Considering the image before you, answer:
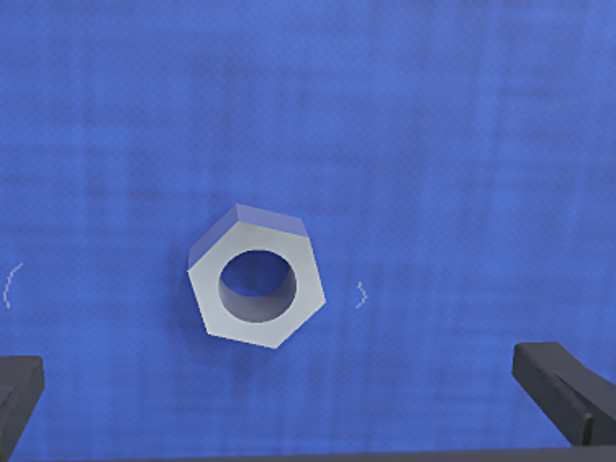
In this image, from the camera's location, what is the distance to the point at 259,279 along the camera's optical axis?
0.633 feet

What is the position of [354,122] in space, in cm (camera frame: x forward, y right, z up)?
(18.3, 1.2, 2.9)

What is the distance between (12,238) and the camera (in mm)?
179

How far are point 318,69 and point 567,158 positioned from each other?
73 mm

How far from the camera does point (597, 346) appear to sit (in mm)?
214

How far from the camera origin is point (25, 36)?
16.4 centimetres

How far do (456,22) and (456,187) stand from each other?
44 millimetres

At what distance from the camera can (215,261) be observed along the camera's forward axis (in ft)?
0.56

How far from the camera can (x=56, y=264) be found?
18.3 cm

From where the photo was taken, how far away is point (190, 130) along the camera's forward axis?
0.18 metres

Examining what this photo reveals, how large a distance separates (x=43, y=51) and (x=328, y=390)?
126mm

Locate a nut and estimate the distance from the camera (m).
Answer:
[271,307], 0.186 m

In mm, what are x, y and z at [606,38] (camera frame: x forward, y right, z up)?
(185, 76, 50)

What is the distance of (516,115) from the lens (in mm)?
188
